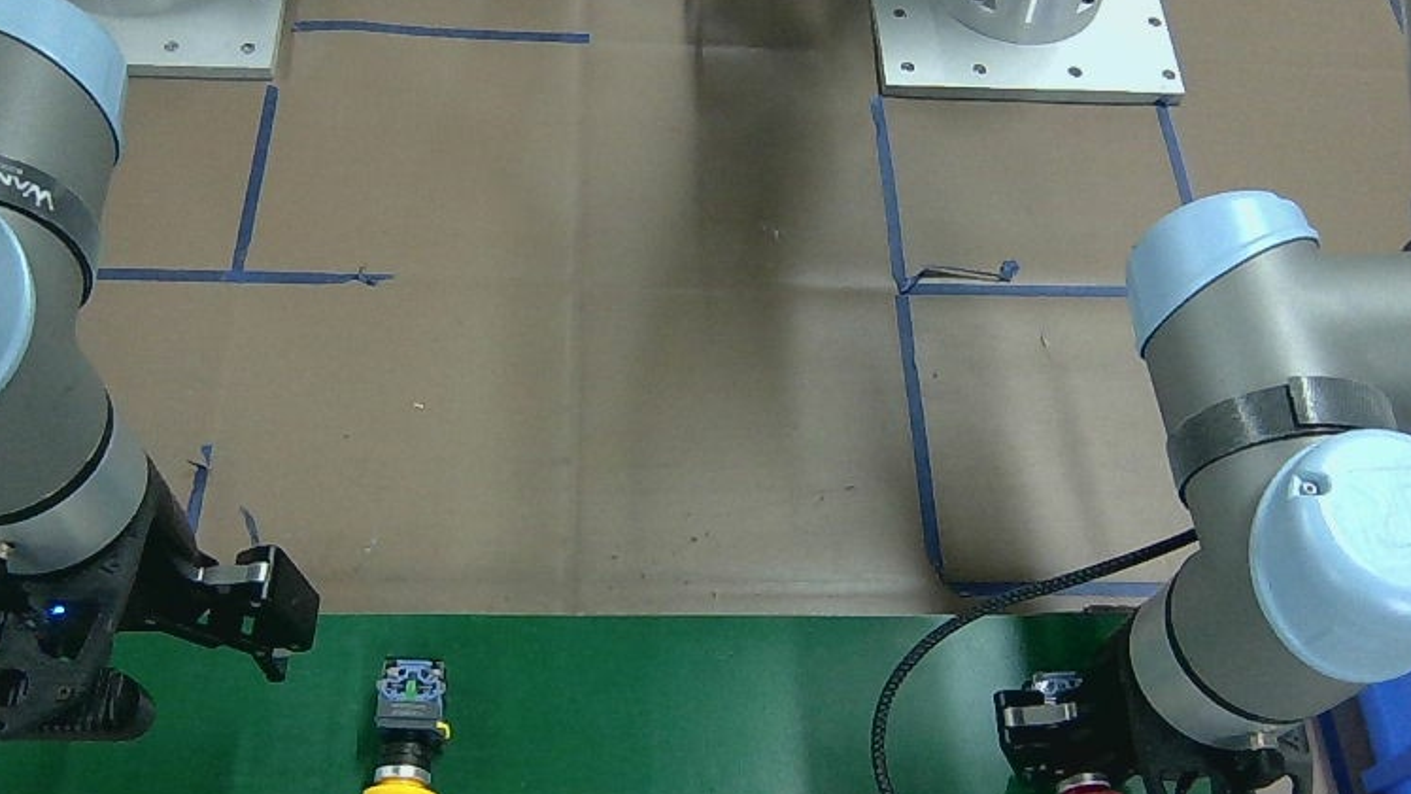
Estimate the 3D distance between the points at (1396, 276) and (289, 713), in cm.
59.2
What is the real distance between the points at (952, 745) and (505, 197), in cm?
52.1
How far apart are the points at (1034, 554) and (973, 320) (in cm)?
18.9
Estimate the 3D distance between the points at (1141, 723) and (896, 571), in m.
0.314
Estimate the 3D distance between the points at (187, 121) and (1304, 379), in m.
0.850
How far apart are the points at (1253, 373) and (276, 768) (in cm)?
53.7
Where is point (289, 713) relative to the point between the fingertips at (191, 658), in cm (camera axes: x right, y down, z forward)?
3.1, 4.4, 6.7
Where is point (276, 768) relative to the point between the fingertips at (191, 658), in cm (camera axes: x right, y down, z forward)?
2.9, 7.0, 4.9
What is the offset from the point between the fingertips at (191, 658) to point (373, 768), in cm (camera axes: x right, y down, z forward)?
8.2, 6.9, 4.6
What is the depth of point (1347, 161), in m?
1.062
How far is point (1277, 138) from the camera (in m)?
1.084
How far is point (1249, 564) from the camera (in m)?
0.462
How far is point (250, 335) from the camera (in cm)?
93.9
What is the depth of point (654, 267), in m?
0.986
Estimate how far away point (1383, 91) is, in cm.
110.0
